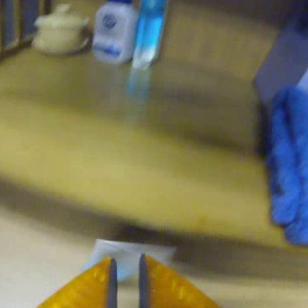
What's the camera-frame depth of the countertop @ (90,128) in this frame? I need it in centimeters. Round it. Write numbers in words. Twenty-six centimetres
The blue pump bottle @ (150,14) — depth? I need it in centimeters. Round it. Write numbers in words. Thirty-five centimetres
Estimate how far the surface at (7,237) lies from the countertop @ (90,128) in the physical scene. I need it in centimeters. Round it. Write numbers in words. Eighteen centimetres
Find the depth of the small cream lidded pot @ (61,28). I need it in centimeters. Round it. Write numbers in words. Thirty-six centimetres
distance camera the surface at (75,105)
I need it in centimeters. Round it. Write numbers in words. Twenty-nine centimetres
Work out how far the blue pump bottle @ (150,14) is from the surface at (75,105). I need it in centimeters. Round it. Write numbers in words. Twenty centimetres
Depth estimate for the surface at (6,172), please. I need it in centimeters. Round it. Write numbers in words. Twenty centimetres
